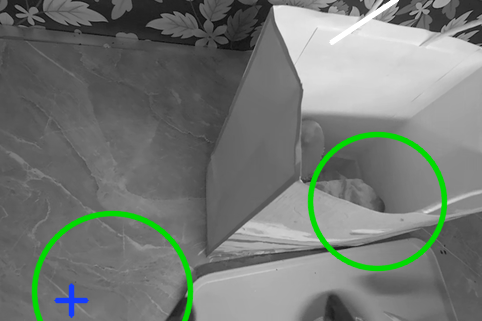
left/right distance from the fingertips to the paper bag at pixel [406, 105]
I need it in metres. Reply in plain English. 0.159 m to the right, approximately.
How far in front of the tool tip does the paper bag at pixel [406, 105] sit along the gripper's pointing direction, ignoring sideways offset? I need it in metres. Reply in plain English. 0.239 m from the fingertips.
